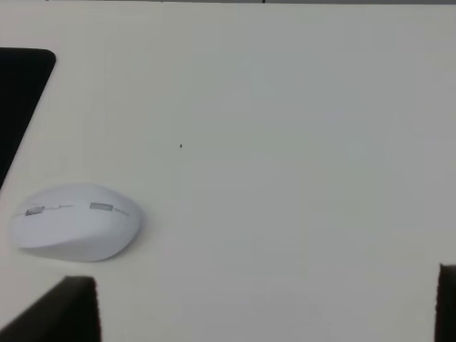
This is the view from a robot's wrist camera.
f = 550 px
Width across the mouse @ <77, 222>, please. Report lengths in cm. My estimate is 5.6 cm.
